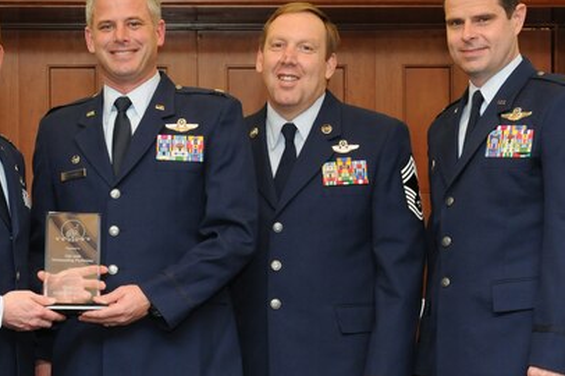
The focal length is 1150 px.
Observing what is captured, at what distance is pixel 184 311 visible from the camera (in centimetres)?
257

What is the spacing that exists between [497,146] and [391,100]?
2970 mm

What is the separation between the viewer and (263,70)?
295 centimetres

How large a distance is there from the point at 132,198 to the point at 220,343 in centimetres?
40

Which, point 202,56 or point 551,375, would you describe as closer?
point 551,375

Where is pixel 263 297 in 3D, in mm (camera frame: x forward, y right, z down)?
(2857, -47, 272)

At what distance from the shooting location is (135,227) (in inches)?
105

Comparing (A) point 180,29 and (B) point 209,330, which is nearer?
(B) point 209,330

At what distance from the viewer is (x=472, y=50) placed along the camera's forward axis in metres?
2.82

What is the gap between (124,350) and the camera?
8.55ft

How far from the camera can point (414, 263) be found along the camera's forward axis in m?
2.86

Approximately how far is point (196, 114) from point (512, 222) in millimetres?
785

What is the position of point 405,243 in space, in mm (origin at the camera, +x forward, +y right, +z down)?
(2863, 303, 137)

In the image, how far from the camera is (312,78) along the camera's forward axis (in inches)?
115

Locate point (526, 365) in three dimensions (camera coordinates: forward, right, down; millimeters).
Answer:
(2632, 555, 404)

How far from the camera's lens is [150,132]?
107 inches

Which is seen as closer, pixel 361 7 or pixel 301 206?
pixel 301 206

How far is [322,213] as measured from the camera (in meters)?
2.88

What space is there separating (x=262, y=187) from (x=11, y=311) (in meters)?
0.74

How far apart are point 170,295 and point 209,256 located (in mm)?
133

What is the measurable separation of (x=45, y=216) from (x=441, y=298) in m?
0.99
